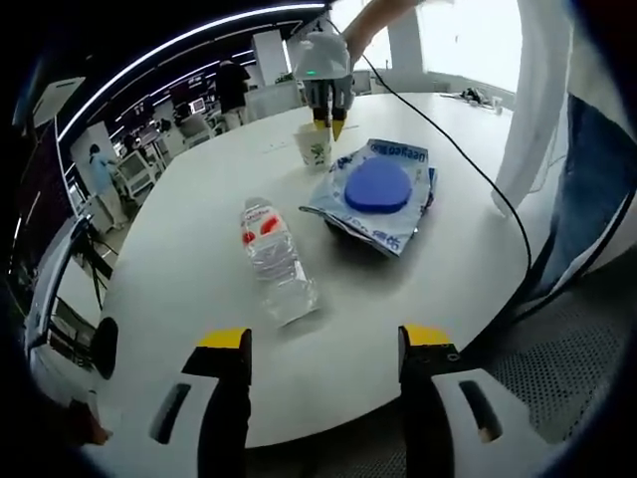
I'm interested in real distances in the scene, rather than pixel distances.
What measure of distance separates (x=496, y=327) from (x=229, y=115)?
9.733ft

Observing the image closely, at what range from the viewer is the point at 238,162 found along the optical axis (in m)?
0.51

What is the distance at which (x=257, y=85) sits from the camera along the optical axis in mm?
4219

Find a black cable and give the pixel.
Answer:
(468, 159)

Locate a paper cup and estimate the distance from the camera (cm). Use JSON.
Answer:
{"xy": [316, 146], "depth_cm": 34.3}

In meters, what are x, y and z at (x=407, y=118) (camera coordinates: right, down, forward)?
(0.281, -0.406, 0.598)

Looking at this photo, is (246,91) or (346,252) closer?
(346,252)

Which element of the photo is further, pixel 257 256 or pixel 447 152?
pixel 447 152

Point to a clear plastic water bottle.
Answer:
(277, 262)

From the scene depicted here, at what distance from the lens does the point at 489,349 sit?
12.6 centimetres

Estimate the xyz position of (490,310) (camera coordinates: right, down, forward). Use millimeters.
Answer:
(162, 72, 151)

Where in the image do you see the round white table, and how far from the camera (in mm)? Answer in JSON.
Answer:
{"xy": [179, 249], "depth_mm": 292}

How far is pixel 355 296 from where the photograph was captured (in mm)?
195

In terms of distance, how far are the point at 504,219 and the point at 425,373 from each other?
0.942 ft

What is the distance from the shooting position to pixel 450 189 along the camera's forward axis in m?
0.29

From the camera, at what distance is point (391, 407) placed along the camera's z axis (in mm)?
116

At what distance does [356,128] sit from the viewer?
546 mm

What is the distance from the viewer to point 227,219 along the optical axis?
0.32m

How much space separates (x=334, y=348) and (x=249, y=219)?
15.5cm

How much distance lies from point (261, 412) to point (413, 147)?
377 mm

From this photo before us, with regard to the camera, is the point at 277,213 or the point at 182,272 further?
the point at 182,272
